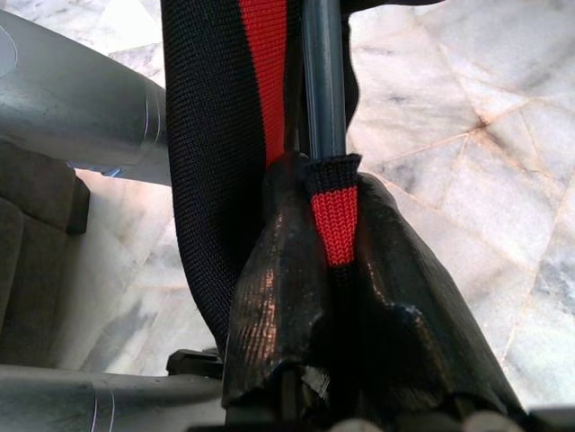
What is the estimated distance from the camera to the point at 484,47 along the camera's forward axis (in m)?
0.864

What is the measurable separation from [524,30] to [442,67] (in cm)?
21.5

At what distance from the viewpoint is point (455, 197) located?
748mm

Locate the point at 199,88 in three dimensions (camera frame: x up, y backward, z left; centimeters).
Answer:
(2.9, -8.5, 2.2)

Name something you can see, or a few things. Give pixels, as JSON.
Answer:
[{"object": "grey hanger bar", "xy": [322, 81]}]

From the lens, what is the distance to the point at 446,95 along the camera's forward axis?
83.6 cm

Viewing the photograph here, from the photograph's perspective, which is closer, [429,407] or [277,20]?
[429,407]

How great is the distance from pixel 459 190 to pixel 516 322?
272 millimetres

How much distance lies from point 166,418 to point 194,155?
0.298 m

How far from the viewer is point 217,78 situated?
3.33 inches

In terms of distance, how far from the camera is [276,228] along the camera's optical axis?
66 millimetres

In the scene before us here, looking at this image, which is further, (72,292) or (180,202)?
(72,292)

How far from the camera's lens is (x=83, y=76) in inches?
10.00

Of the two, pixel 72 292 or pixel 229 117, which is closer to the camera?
pixel 229 117

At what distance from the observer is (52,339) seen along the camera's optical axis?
81.5 centimetres

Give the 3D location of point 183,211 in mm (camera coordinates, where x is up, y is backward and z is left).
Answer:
(0, -94, 28)

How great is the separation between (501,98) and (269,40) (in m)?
0.900

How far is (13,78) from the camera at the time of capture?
0.701ft
